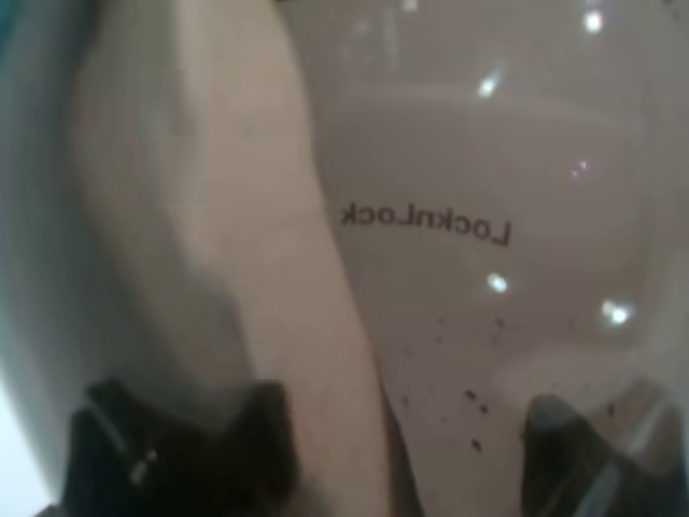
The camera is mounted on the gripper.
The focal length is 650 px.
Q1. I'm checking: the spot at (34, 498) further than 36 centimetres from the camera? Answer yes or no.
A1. no

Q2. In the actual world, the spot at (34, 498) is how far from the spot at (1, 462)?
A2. approximately 1.9 centimetres

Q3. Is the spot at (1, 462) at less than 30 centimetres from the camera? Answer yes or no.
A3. yes

